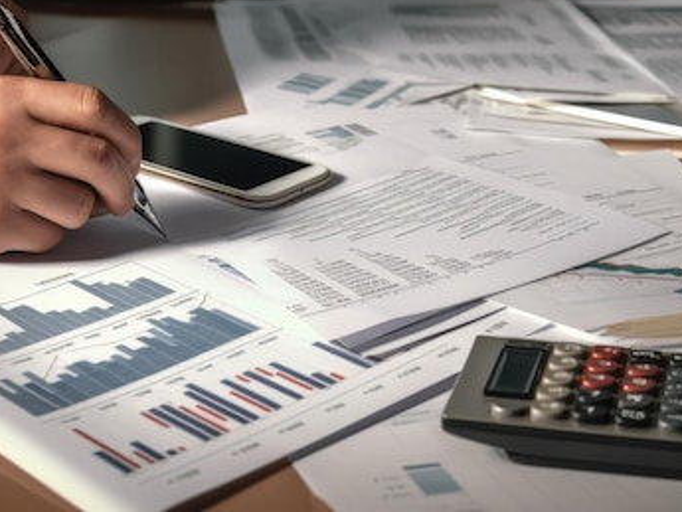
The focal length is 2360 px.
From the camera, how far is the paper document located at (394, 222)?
roughly 1.105 m

